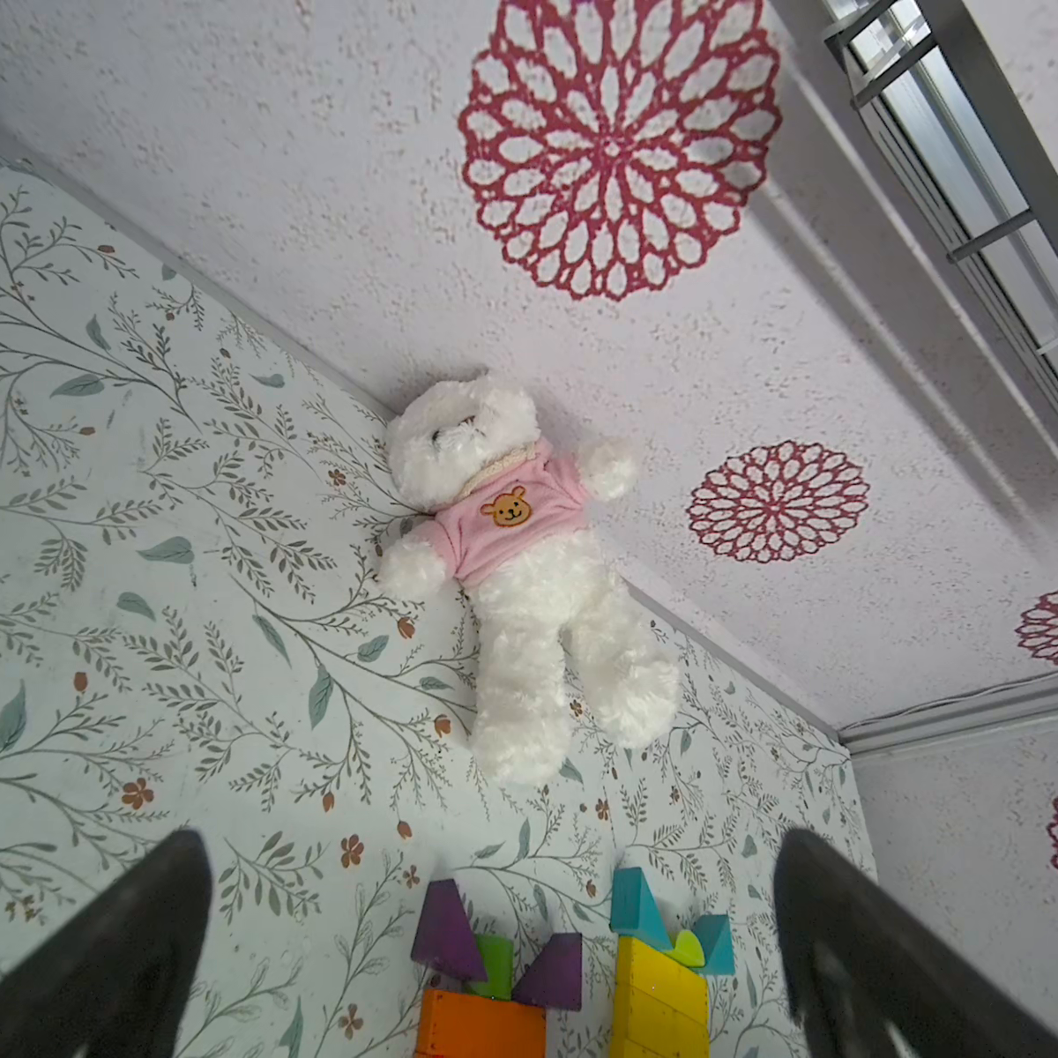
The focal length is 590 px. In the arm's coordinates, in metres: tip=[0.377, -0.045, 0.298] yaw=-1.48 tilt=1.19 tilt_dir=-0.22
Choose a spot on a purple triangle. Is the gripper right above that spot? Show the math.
Purple triangle: at (550, 986)
Spot straight below the gripper: (127, 932)
Gap right in the picture ≈ 0.252 m
Gap up in the picture ≈ -0.022 m
Picture right, in the arm's axes = (cos(yaw), sin(yaw)) = (cos(-1.48), sin(-1.48)) = (0.091, -0.996)
Picture up, in the arm's axes = (-sin(yaw), cos(yaw)) = (0.996, 0.091)
Move = gap right · picture right + gap up · picture up = 0.252 · (0.091, -0.996) + (-0.022) · (0.996, 0.091) = (0.001, -0.253) m
Target = tip + move = (0.377, -0.045) + (0.001, -0.253) = (0.378, -0.298) m
Length of the move = √(0.001² + (-0.253)²) = 0.253 m
Lined up (within 0.02 m)? 0.253 ≥ 0.02, so no
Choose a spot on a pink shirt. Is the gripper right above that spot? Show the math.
Pink shirt: at (532, 501)
Spot straight below the gripper: (127, 932)
Gap right in the picture ≈ 0.183 m
Gap up in the picture ≈ 0.271 m
Picture right, in the arm's axes = (cos(yaw), sin(yaw)) = (cos(-1.48), sin(-1.48)) = (0.091, -0.996)
Picture up, in the arm's axes = (-sin(yaw), cos(yaw)) = (0.996, 0.091)
Move = gap right · picture right + gap up · picture up = 0.183 · (0.091, -0.996) + 0.271 · (0.996, 0.091) = (0.287, -0.158) m
Target = tip + move = (0.377, -0.045) + (0.287, -0.158) = (0.664, -0.203) m
Length of the move = √(0.287² + (-0.158)²) = 0.328 m
Lined up (within 0.02 m)? 0.328 ≥ 0.02, so no
